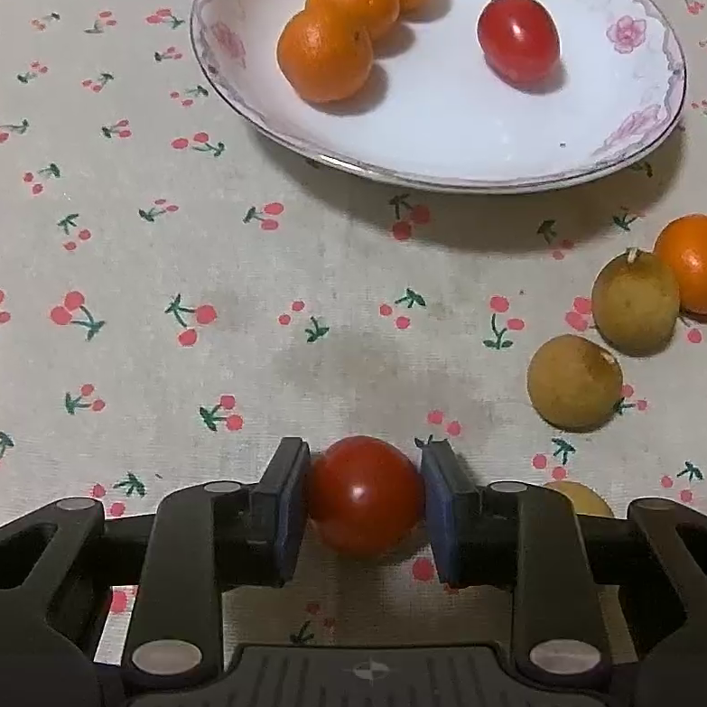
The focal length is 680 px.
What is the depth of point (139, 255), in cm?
20.8
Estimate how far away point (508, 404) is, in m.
0.192
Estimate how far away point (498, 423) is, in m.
0.189
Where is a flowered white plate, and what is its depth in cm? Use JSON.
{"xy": [434, 118], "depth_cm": 24.1}
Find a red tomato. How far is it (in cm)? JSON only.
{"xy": [364, 489], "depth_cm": 14.0}
